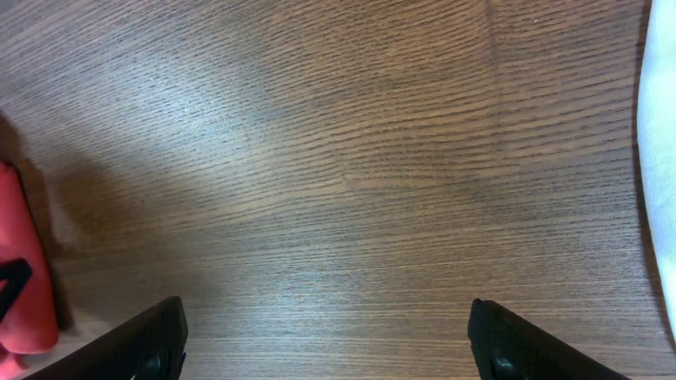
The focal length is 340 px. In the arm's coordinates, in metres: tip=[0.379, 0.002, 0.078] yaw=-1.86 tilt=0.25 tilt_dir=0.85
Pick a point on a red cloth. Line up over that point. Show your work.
Red cloth: pixel (29, 330)
Going straight down, the gripper lands at: (375, 203)
Gap right in the picture ≈ -0.253 m
Gap up in the picture ≈ -0.121 m
Picture right, in the arm's axes = (cos(yaw), sin(yaw)) = (cos(-1.86), sin(-1.86)) = (-0.285, -0.958)
Picture up, in the arm's axes = (-sin(yaw), cos(yaw)) = (0.958, -0.285)
Move = gap right × picture right + gap up × picture up = -0.253 × (-0.285, -0.958) + (-0.121) × (0.958, -0.285) = (-0.044, 0.277) m
Goal = tip + move = (0.379, 0.002) + (-0.044, 0.277) = (0.335, 0.279) m
Distance to move = √((-0.044)² + 0.277²) = 0.280 m
Already lined up (within 0.02 m)? 0.280 ≥ 0.02, so no
